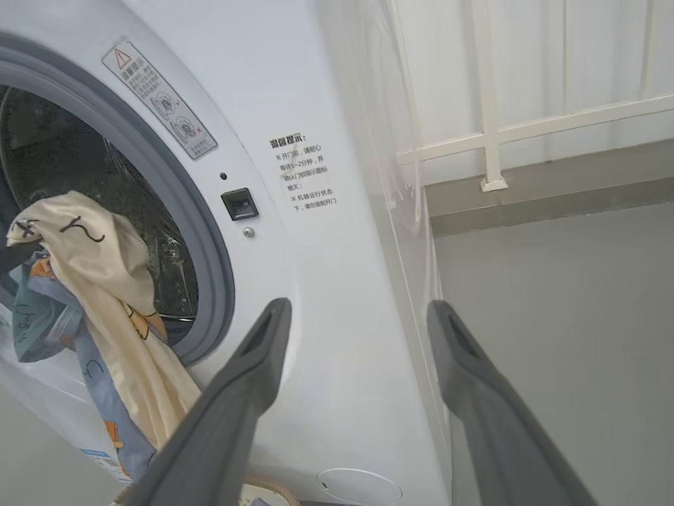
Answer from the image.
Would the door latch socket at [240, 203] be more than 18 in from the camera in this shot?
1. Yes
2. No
2.

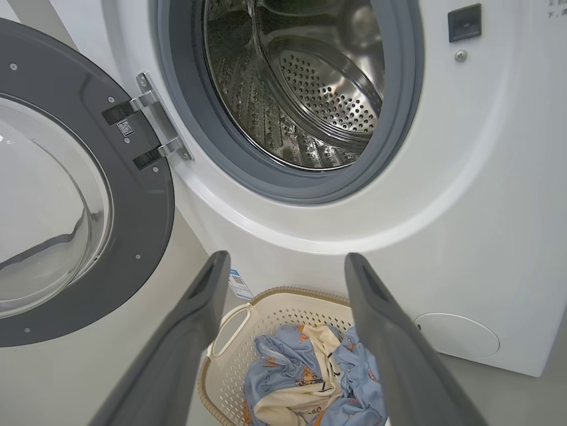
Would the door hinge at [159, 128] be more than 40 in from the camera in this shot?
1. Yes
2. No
2.

